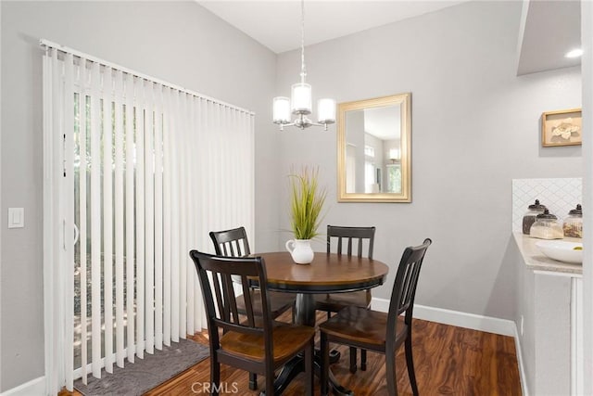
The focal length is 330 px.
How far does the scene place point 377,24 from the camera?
3.48m

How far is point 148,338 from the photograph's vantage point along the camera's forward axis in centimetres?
255

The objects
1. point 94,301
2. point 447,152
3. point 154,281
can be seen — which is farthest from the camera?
point 447,152

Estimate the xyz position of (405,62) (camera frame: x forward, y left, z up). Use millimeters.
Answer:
(3367, -1106, 1374)

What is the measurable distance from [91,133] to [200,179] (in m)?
1.00

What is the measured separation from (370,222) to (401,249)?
1.42 ft

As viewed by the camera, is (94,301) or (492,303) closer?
(94,301)

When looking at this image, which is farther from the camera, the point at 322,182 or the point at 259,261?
the point at 322,182

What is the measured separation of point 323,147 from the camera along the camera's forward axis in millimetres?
3877

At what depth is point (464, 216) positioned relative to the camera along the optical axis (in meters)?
3.09

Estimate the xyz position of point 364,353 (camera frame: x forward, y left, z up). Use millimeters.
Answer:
(2379, -489, -1117)

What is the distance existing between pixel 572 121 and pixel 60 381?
411 cm

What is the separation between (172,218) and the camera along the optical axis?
2.79 meters

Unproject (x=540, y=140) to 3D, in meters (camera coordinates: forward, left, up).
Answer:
(2.76, -2.03, 0.48)

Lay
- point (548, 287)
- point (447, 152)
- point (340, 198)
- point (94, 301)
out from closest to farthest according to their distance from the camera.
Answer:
point (548, 287) < point (94, 301) < point (447, 152) < point (340, 198)

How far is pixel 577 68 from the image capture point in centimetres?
262

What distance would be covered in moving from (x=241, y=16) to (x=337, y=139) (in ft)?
5.30

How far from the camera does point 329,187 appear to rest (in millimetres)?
3838

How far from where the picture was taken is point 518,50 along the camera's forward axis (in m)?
2.54

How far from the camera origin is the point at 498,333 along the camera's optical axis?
9.64 ft

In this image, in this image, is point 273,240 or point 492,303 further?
point 273,240

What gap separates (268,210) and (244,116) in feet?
3.80

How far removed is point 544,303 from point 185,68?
3.08m
